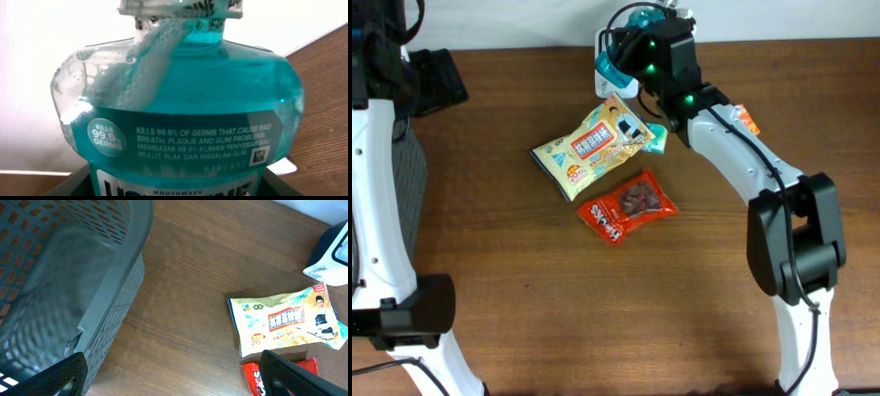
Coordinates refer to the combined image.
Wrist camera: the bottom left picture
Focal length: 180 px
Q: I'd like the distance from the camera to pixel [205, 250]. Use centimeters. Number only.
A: 42.8
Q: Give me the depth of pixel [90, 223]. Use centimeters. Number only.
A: 34.8
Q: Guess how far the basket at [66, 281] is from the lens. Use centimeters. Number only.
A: 40.0
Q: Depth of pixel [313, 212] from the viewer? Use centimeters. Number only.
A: 41.6
